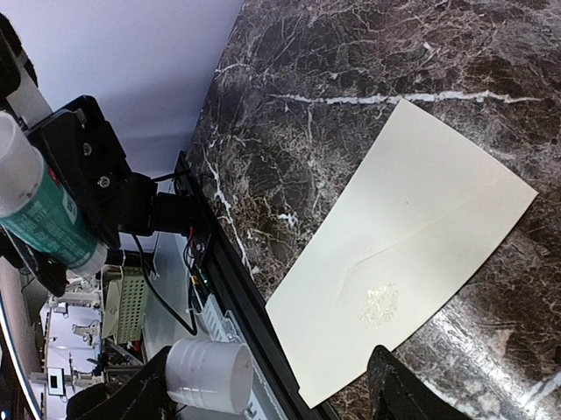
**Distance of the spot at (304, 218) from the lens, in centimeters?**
Roughly 25.5 cm.

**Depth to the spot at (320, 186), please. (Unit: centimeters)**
24.3 cm.

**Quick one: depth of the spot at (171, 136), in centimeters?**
The camera is 59.9 cm from the spot at (171, 136).

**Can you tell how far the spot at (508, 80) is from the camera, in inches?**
I'd estimate 4.7 in.

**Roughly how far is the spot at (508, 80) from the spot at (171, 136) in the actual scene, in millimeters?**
It's about 596 mm.

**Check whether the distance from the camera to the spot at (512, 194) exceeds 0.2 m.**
No

